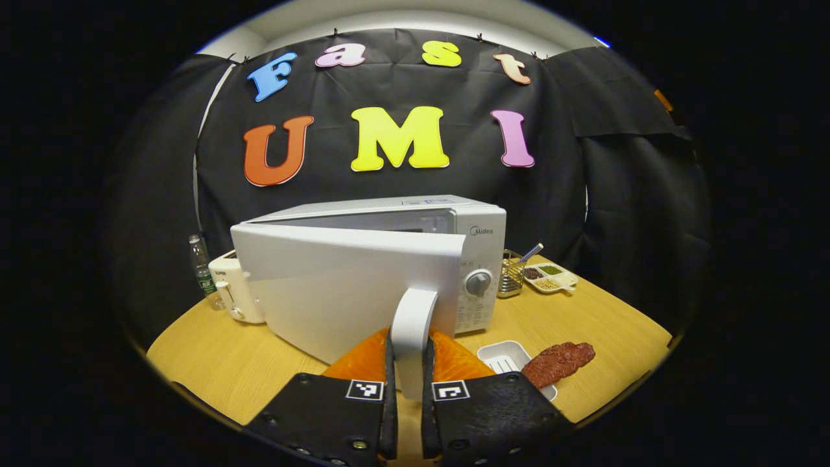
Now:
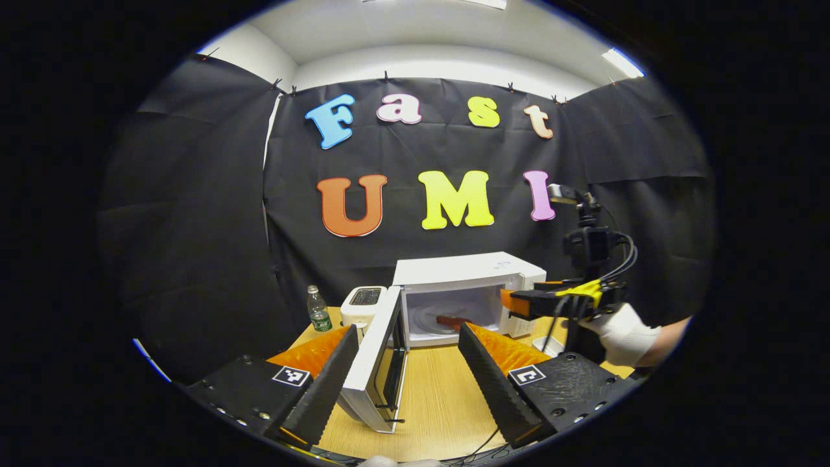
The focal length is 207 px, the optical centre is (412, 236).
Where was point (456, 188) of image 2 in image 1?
[399, 124]
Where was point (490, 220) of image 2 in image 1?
[444, 162]
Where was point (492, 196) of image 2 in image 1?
[448, 134]
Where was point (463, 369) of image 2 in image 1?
hidden
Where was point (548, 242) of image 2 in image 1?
[528, 195]
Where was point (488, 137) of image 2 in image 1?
[446, 75]
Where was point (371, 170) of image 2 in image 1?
[299, 113]
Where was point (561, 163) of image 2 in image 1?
[542, 112]
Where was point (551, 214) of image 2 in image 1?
[529, 161]
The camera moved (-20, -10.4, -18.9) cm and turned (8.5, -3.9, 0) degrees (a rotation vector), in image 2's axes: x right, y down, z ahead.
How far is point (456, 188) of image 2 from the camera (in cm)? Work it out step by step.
Match in image 1: (399, 124)
Lens distortion: too large to triangulate
Depth by eye ~ 88.5 cm
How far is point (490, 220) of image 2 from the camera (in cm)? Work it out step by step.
Match in image 1: (444, 162)
Lens distortion: too large to triangulate
Depth by eye ~ 90.4 cm
